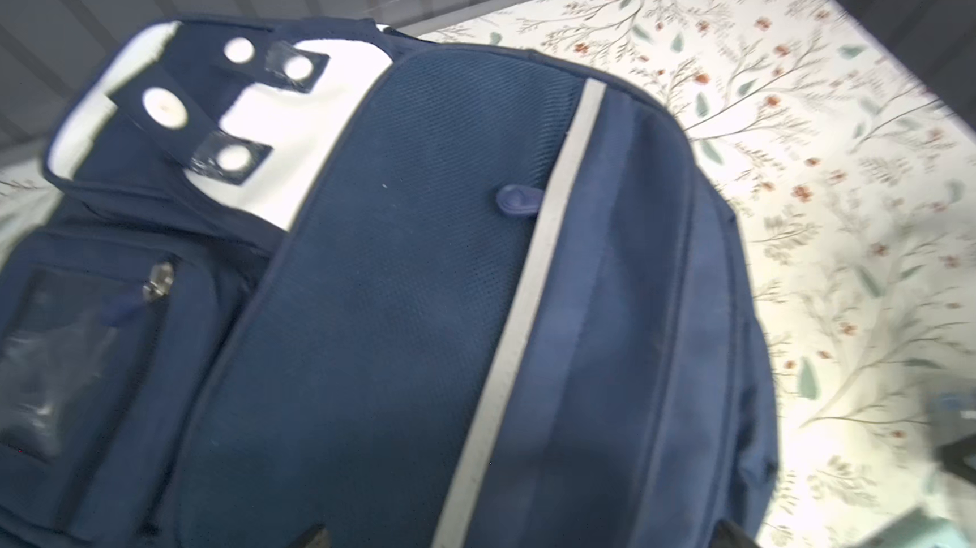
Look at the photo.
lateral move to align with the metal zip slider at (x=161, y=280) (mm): left by 152
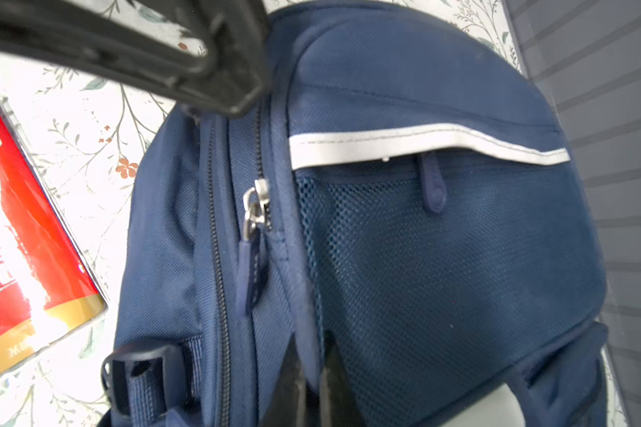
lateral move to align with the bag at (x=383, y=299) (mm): right by 27
